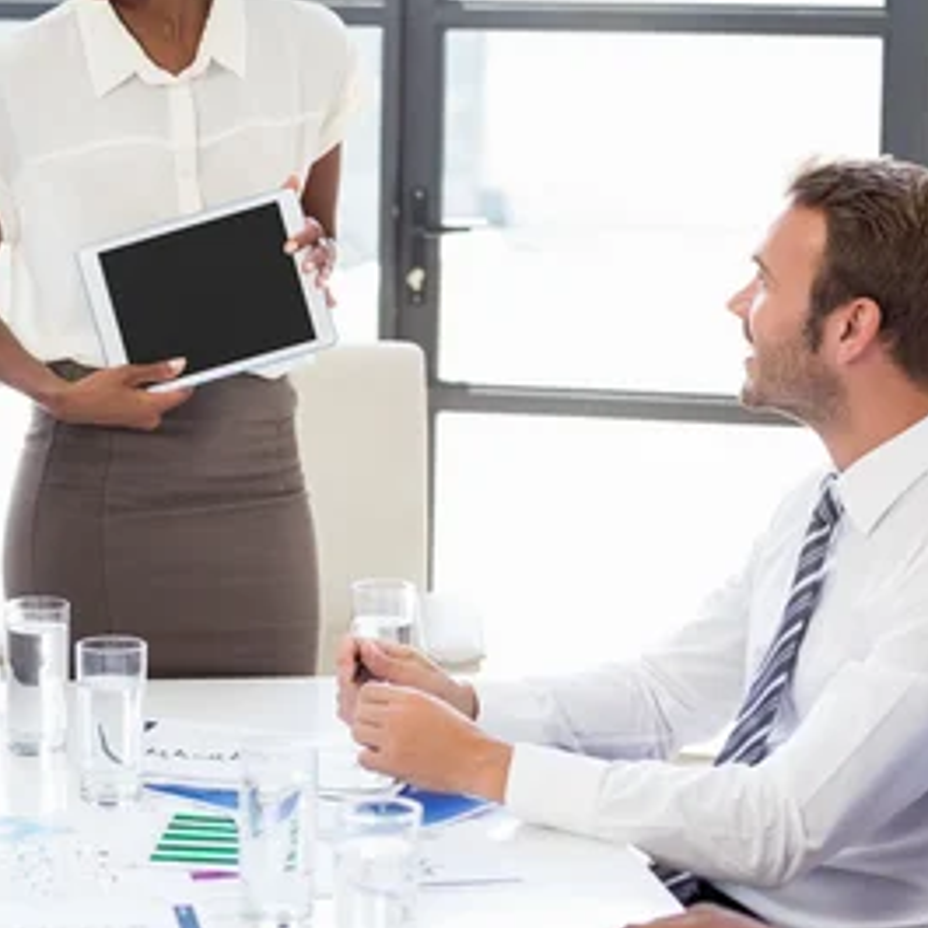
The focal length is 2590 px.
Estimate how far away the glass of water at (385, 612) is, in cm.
252.3
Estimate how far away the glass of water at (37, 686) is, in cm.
253.7
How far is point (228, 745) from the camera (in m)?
2.52
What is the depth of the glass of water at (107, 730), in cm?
239.3
